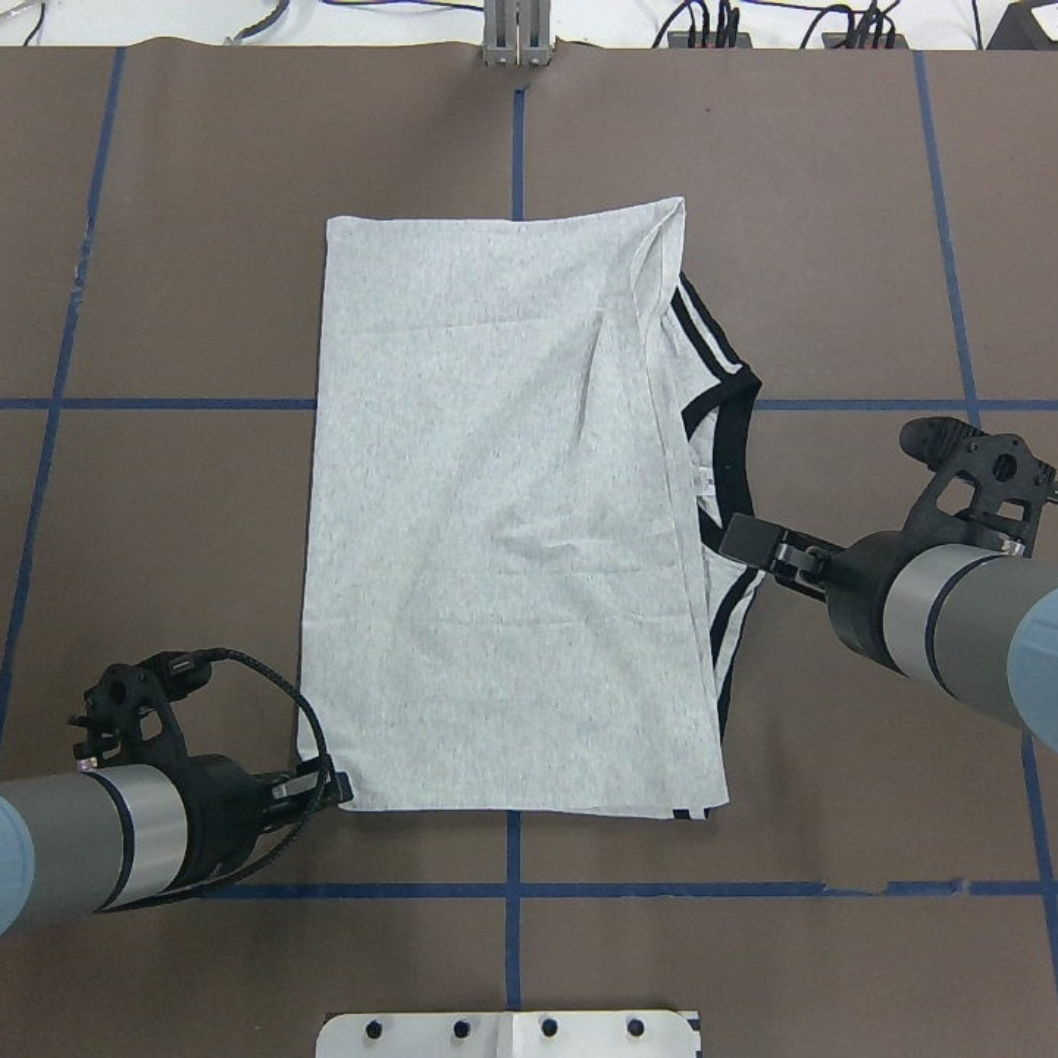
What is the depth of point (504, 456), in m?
0.874
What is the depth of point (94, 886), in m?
0.525
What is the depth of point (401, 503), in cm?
85.2
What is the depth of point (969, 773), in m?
0.791
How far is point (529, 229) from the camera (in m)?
0.946
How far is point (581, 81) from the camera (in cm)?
102.5
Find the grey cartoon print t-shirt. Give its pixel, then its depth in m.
(522, 603), 0.827 m
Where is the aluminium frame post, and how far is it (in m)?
(515, 33), 0.992 m
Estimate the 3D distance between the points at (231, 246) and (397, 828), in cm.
55.0
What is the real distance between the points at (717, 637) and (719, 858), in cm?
16.8
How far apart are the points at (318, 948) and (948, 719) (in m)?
0.506
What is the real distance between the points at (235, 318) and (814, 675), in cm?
59.1
